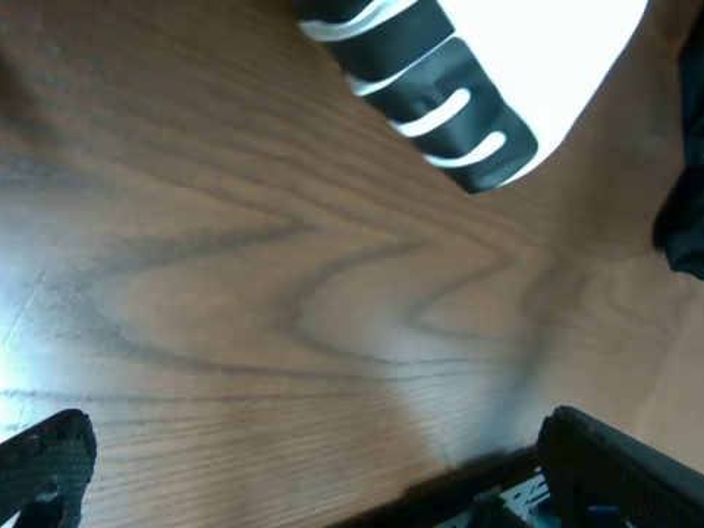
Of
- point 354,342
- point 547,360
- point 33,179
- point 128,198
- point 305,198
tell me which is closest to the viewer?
point 33,179

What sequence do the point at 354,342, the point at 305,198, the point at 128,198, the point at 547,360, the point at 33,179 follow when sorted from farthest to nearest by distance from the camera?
1. the point at 547,360
2. the point at 354,342
3. the point at 305,198
4. the point at 128,198
5. the point at 33,179

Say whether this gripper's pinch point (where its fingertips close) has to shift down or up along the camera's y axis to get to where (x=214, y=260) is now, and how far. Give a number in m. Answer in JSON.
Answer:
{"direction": "up", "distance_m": 0.035}

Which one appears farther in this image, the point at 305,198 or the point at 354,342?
the point at 354,342

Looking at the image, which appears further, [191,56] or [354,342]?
[354,342]

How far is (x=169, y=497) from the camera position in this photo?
22.0cm

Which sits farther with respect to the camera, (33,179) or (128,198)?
(128,198)

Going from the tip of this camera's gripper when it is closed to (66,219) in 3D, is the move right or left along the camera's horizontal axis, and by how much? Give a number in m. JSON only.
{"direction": "left", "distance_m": 0.086}

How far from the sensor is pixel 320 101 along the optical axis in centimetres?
19.9

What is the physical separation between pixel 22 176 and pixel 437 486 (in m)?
0.39

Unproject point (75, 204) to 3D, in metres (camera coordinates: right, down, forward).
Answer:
(-0.091, -0.020, 0.150)

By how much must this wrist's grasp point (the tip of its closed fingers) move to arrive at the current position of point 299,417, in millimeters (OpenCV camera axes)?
(-21, 51, 167)

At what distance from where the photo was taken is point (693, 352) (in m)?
0.80

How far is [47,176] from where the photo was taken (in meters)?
0.14

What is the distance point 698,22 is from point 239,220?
17.44 inches

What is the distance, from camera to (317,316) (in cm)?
24.2

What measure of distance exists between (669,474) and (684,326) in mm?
887

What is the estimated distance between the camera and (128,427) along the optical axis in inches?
7.55

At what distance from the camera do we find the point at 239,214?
192 mm

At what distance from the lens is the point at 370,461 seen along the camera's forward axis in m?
0.33

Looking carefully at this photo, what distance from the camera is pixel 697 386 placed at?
800 mm

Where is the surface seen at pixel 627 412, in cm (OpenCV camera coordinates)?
(42.8, 23.3, 77.0)

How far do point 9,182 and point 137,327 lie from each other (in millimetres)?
69

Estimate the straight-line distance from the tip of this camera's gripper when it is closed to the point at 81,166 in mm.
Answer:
115

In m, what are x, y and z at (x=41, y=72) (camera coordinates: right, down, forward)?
(-0.090, -0.056, 0.131)

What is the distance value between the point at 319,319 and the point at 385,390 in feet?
0.30

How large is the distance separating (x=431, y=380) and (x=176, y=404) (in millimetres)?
191
